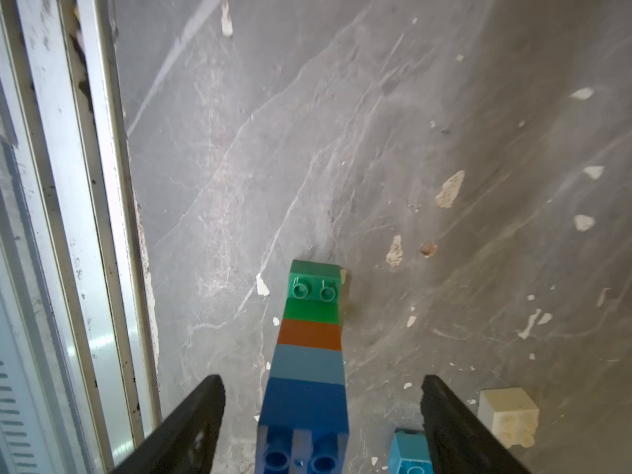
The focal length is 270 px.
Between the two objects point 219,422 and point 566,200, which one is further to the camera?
point 566,200

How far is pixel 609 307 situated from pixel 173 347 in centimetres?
31.0

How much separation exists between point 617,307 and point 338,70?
0.239 m

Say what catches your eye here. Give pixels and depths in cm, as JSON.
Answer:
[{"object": "metal rail", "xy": [93, 205], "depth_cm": 16.4}]

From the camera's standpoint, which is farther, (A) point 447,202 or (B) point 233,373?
(B) point 233,373

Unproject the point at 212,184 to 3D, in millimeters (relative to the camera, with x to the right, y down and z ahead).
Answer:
(-62, -30, 161)

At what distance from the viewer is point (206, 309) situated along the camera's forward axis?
0.186 meters

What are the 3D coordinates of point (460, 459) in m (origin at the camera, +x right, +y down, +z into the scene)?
(0.038, 0.055, 0.069)

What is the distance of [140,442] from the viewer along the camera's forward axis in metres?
0.221

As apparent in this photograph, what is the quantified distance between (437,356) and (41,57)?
29.4 centimetres

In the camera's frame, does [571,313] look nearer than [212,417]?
No

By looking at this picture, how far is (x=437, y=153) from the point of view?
0.154 m

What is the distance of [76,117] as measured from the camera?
0.149 m

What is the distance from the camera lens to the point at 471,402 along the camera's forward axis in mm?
210

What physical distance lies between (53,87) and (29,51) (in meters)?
0.017

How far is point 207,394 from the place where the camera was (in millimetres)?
84

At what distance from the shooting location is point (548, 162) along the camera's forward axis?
0.510ft

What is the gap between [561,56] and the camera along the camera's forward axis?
0.139 m
